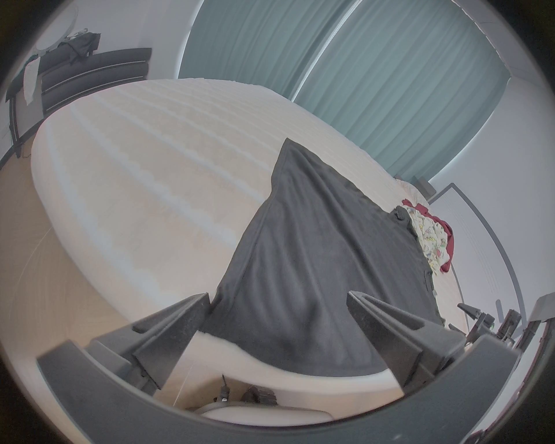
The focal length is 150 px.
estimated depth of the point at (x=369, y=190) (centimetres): 46.5
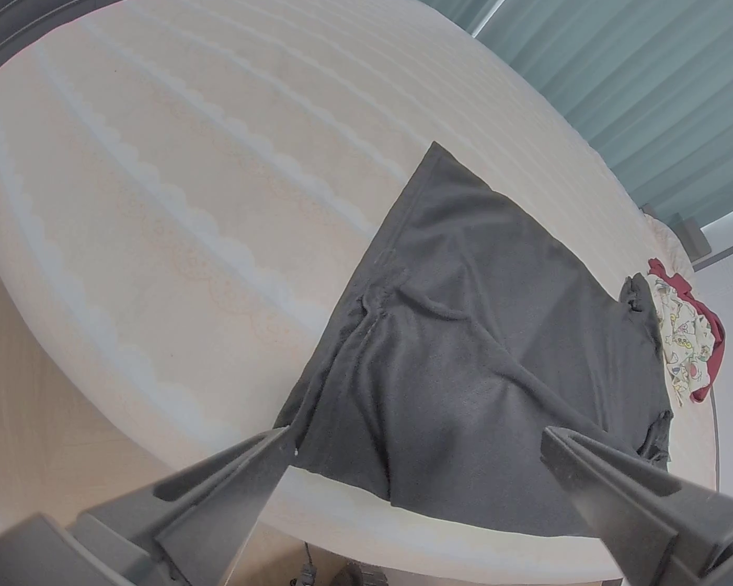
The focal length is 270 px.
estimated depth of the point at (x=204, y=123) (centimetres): 17.9
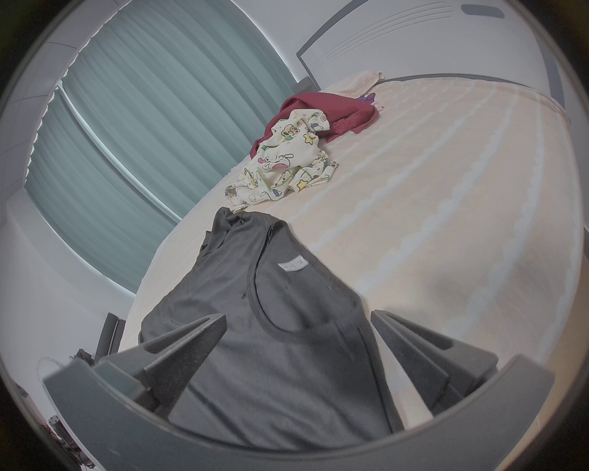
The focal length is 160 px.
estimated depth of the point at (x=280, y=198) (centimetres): 31.7
